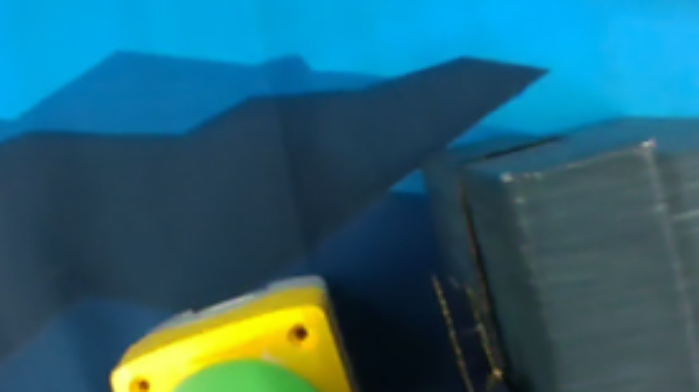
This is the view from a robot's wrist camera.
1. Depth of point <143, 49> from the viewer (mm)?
About 408 mm
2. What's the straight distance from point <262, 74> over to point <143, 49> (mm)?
About 44 mm
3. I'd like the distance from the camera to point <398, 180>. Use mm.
About 413 mm
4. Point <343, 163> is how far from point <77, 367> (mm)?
About 125 mm
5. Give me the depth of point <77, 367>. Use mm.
About 419 mm
